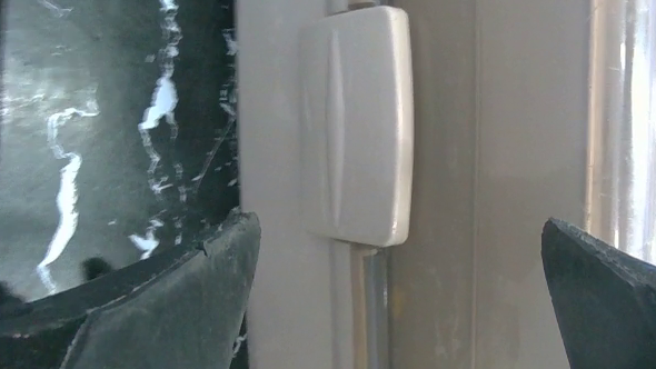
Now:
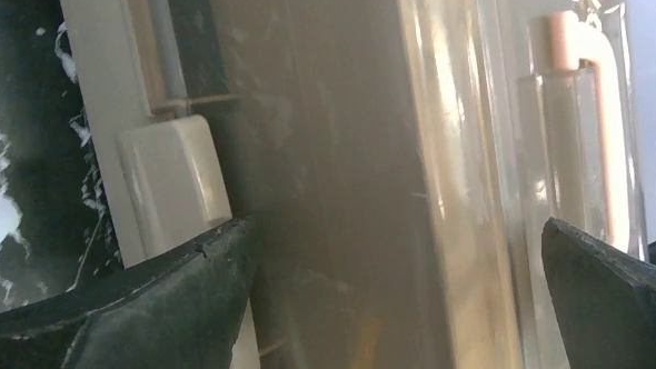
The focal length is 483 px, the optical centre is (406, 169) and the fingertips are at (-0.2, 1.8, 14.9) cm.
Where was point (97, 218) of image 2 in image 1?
[227, 121]
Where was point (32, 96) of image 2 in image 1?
[204, 1]
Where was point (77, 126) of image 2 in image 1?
[228, 37]
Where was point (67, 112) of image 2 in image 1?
[222, 23]
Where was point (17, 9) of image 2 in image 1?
out of view
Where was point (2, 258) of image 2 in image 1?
[156, 133]
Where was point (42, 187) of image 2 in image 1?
[195, 81]
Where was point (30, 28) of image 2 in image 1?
out of view
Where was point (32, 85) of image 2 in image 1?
out of view
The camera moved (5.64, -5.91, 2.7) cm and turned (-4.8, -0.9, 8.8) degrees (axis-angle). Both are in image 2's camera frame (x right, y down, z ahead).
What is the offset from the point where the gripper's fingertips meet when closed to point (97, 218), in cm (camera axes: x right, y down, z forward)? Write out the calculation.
Match in image 1: (227, 121)
Lens distortion: small
With the camera's turn undone = (227, 121) rotated by (4.8, 0.9, -8.8) degrees = (226, 108)
Shift in x = 226 - 97 = 129 px
Pixels from centre = 226 - 406 = -180 px
Depth = (focal length * move right - pixels from centre * move ahead) / shift = (483 * 5.64 - (-180) * 2.7) / 129 = (2724.12 - (-486)) / 129 = 3210.12 / 129 = 24.9 cm
Right of the camera ≈ -16.2 cm
Down from the camera ≈ 2.6 cm
Offset = (right, down, depth) - fingertips = (-16.2, 2.6, 24.9) - (-0.2, 1.8, 14.9) = (-16.0, 0.8, 10.0) cm
Between the fingers? no
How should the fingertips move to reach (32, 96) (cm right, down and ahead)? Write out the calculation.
Match in image 1: (204, 1)
Lens distortion: small
With the camera's turn undone = (204, 1) rotated by (4.8, 0.9, -8.8) degrees = (180, -11)
Shift in x = 180 - 32 = 148 px
Pixels from centre = 180 - 406 = -226 px
Depth = (focal length * move right - pixels from centre * move ahead) / shift = (483 * 5.64 - (-226) * 2.7) / 148 = (2724.12 - (-610.2)) / 148 = 3334.32 / 148 = 22.5 cm
Right of the camera ≈ -17.7 cm
Down from the camera ≈ -3.5 cm
Offset = (right, down, depth) - fingertips = (-17.7, -3.5, 22.5) - (-0.2, 1.8, 14.9) = (-17.5, -5.3, 7.6) cm
Between the fingers? no
